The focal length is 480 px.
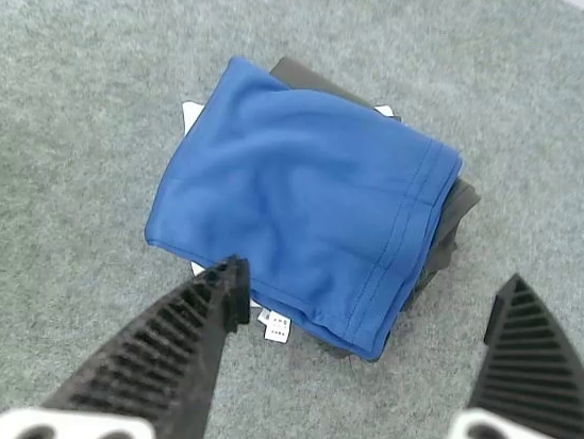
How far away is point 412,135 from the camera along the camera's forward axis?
30.8 cm

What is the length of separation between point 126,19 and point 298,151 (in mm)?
174

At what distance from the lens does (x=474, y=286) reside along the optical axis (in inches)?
15.42

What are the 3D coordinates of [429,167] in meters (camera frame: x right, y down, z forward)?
(0.085, -0.032, 0.301)

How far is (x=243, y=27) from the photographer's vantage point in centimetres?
37.2

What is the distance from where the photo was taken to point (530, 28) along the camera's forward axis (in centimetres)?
45.6

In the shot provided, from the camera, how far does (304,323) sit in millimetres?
290

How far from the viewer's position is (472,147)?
0.414 metres

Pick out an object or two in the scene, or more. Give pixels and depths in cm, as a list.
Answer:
- blue shirt [307, 200]: 28.6 cm
- dark shirt [459, 208]: 31.2 cm

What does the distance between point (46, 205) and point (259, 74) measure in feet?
0.530

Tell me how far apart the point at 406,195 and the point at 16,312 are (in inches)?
9.82

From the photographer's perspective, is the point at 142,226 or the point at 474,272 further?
the point at 474,272

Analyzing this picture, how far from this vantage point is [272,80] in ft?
1.014

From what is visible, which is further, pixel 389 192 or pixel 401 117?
pixel 401 117

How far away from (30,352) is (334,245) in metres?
0.196

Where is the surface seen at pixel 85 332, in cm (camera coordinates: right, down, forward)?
(-13.0, 7.1, 30.4)

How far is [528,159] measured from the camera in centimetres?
42.9

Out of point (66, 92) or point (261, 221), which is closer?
point (261, 221)
